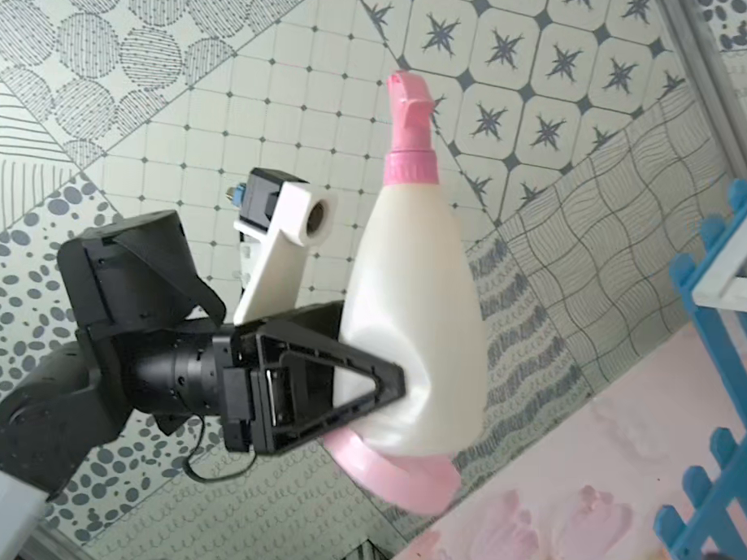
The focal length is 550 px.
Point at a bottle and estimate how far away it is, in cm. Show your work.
Position in the image: (410, 306)
Edge pixels: (348, 284), (478, 301)
Size in the image = sqrt((478 - 348)^2 + (301 - 284)^2) = 131 px
Physical size: about 7.2 cm
Distance from the camera = focal length * physical size / size in the image = 550 * 7.2 / 131 = 30.2 cm
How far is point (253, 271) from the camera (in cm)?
31.2
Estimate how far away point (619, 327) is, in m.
0.803
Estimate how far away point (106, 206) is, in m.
0.612
